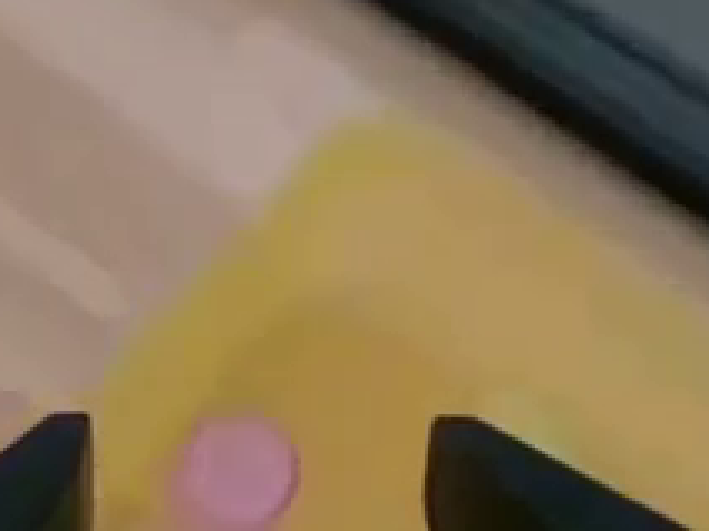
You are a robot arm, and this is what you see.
3D distance between the spot at (392,442) and the spot at (606,435) = 62mm
3D distance between the spot at (643,359) and the spot at (503,202) = 62mm
3D distance between the spot at (272,25) and the spot at (292,245) = 89mm
the spot at (272,25) observed depth = 359mm
